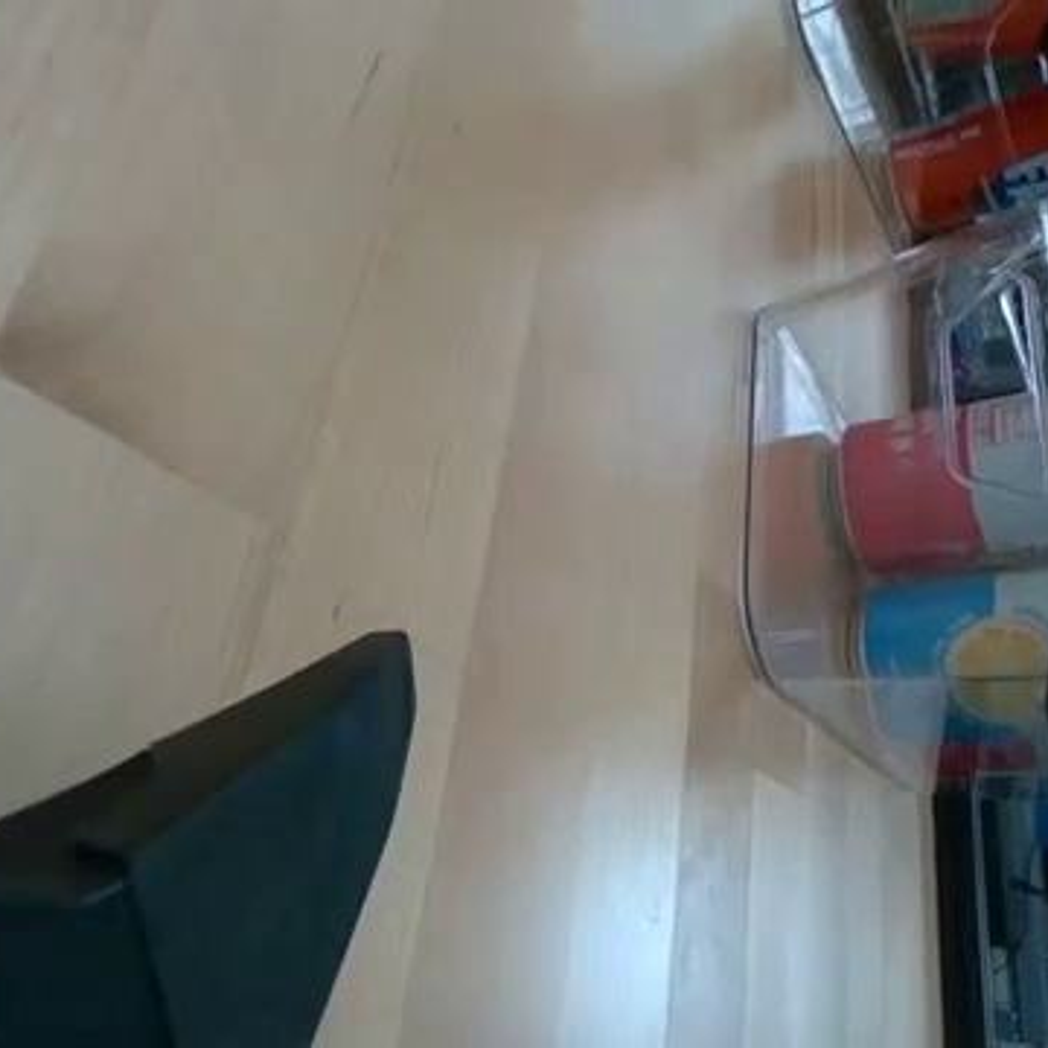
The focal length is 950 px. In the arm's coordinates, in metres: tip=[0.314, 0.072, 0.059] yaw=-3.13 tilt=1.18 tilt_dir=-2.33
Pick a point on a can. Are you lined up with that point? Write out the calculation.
Can: pixel (959, 636)
Going straight down, the gripper lands at: (310, 735)
Gap right in the image ≈ 0.267 m
Gap up in the image ≈ 0.069 m
Image right, in the arm's axes = (cos(yaw), sin(yaw)) = (cos(-3.13), sin(-3.13)) = (-1.000, -0.012)
Image up, in the arm's axes = (-sin(yaw), cos(yaw)) = (0.012, -1.000)
Move = gap right × image right + gap up × image up = 0.267 × (-1.000, -0.012) + 0.069 × (0.012, -1.000) = (-0.266, -0.072) m
New position = tip + move = (0.314, 0.072) + (-0.266, -0.072) = (0.048, 0.000) m
Length of the move = √((-0.266)² + (-0.072)²) = 0.276 m
Lined up (within 0.02 m)? 0.276 ≥ 0.02, so no
